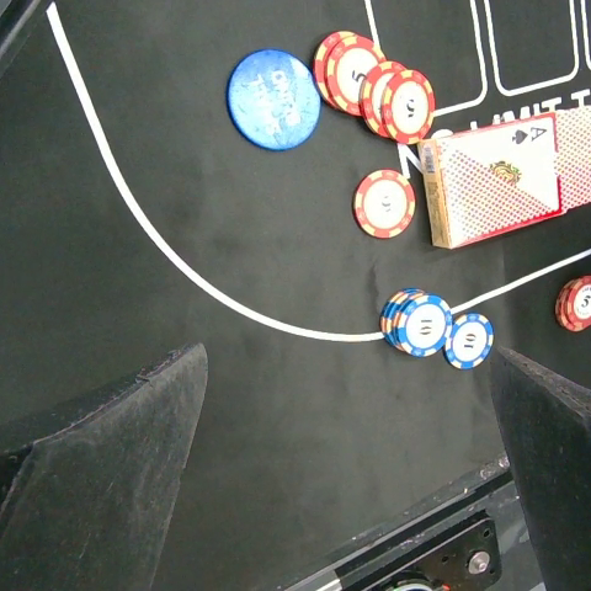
In the pointing direction, the distance still to close between the jaws and the blue disc at x=272, y=92 is 6.2 inches.
Taken left-right from the claw, the blue disc at x=272, y=92 is located 1.6 inches left.
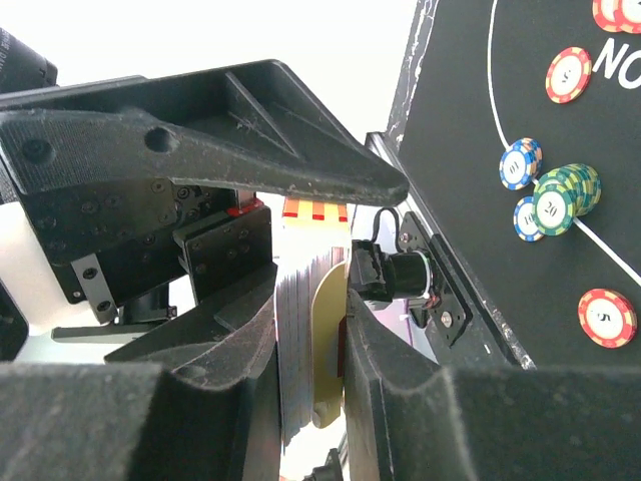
In the pointing direction, the distance still to close between the jaws and the red-and-cream round chip at x=606, y=315 is 2.3 inches.
Taken left-right from the claw, the red-and-cream round chip at x=606, y=315 is located 7.9 inches right.
